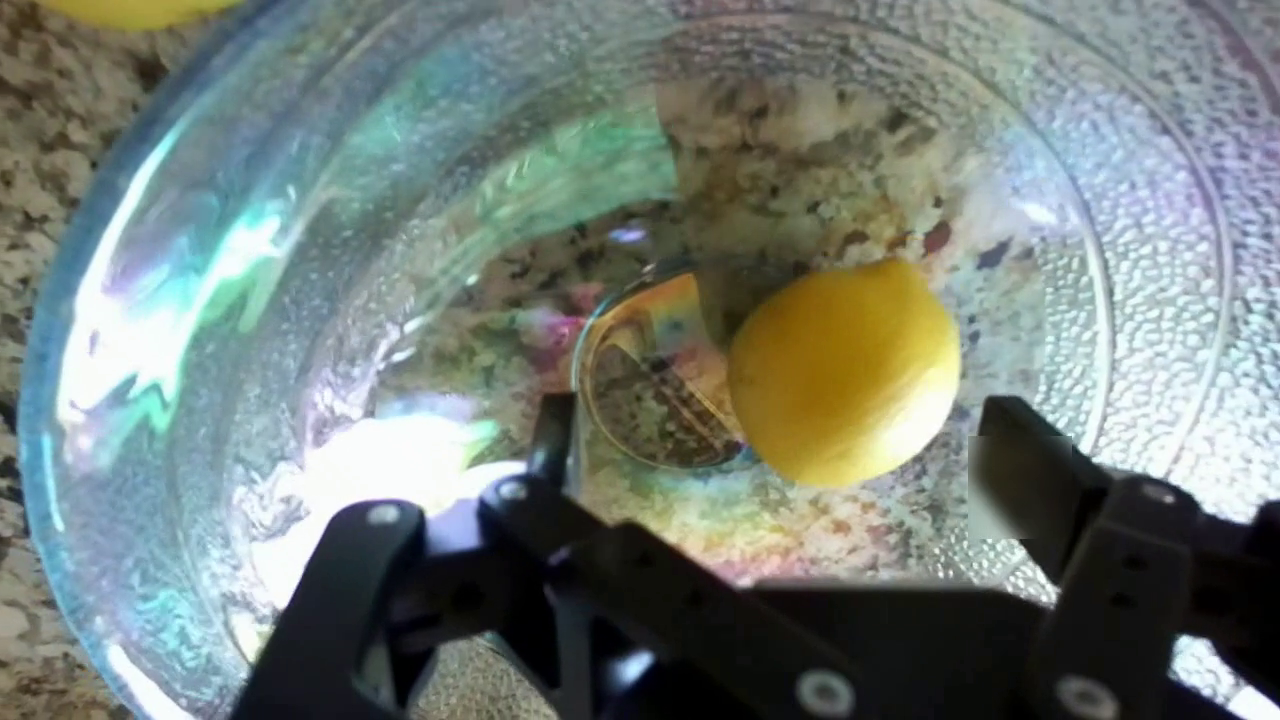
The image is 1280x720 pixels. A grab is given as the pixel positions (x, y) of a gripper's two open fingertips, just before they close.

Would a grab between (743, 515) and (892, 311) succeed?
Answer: No

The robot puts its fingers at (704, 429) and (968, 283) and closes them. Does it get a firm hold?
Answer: Yes

